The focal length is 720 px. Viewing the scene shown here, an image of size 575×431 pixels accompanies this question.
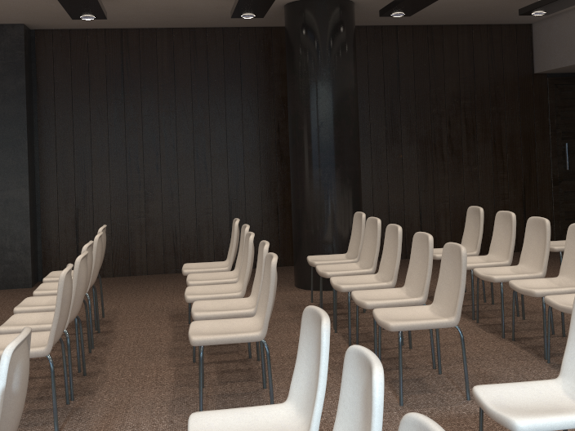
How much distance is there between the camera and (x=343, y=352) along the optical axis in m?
5.52

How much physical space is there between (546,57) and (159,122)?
5.21m

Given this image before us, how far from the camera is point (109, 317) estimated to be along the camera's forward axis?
692 cm

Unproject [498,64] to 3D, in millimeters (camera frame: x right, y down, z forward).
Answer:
(2913, -2075, 9731)

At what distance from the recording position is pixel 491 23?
9.58m

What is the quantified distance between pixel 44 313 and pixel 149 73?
15.4 ft

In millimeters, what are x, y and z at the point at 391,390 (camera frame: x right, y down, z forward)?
(652, 1088, 4642)

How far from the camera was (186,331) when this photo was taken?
20.7 feet

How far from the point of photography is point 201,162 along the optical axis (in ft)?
30.2

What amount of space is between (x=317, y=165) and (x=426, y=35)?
308cm

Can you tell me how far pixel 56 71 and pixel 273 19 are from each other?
280cm

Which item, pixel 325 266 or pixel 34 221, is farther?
pixel 34 221

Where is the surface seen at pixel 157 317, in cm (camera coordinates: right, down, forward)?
(-122, 95, 685)

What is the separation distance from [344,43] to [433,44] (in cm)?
240

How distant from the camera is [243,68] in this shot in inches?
362

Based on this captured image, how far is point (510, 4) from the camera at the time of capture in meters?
8.29

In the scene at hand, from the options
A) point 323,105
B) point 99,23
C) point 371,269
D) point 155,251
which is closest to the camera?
point 371,269

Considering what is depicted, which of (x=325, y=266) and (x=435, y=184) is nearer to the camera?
(x=325, y=266)

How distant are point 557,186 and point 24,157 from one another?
707cm

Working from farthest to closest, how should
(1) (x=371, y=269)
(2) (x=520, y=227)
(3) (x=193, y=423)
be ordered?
(2) (x=520, y=227) → (1) (x=371, y=269) → (3) (x=193, y=423)

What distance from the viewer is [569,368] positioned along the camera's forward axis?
10.6 ft

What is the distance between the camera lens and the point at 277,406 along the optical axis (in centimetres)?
307
